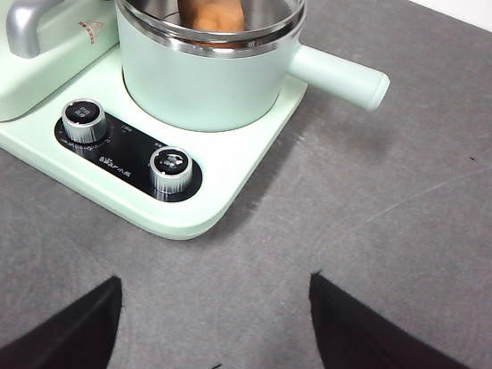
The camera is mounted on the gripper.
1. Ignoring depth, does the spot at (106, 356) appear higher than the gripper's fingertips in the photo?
no
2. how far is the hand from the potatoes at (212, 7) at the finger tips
around 10.5 in
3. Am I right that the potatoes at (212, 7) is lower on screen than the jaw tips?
no
